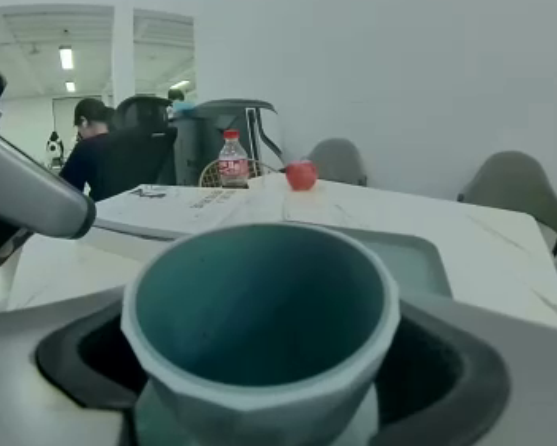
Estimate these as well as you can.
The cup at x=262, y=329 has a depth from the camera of 113 millimeters.
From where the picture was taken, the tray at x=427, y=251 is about 296 millimeters away.
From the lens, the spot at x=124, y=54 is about 1817 millimeters away.
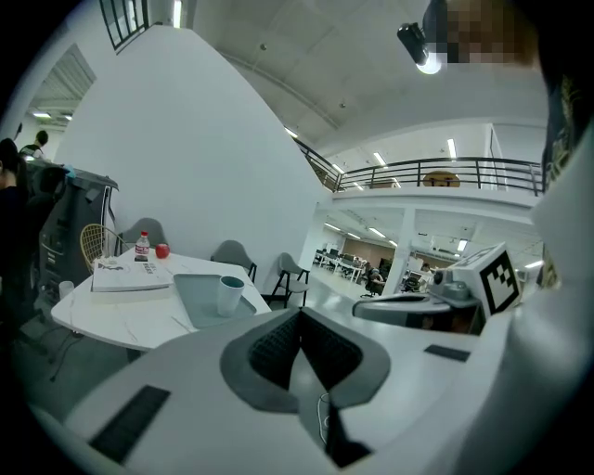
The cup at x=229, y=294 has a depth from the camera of 376 millimeters.
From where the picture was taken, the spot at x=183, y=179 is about 1196 millimeters away.
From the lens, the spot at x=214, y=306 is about 424 millimeters away.
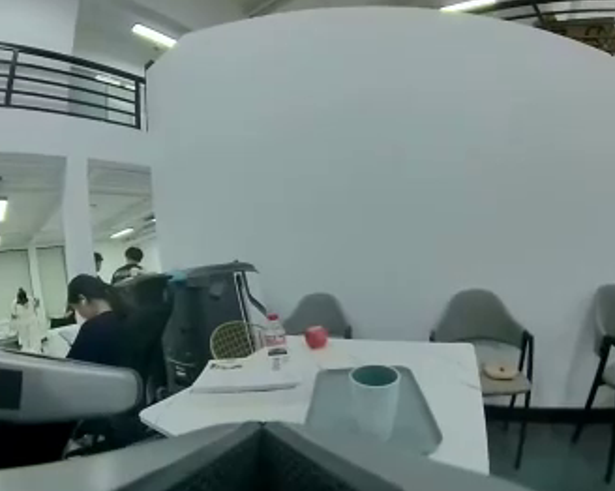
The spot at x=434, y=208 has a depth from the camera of 1600 millimeters.
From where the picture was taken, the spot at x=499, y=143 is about 1423 millimeters away.
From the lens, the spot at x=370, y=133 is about 1765 millimeters away.
